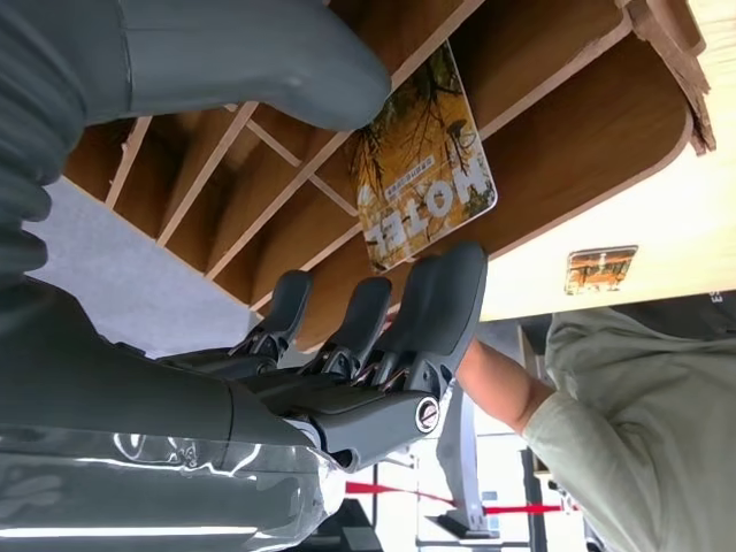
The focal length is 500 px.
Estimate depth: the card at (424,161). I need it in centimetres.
15 centimetres.
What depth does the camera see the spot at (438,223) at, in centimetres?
14 centimetres.
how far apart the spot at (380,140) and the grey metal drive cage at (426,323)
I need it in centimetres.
Not in view.
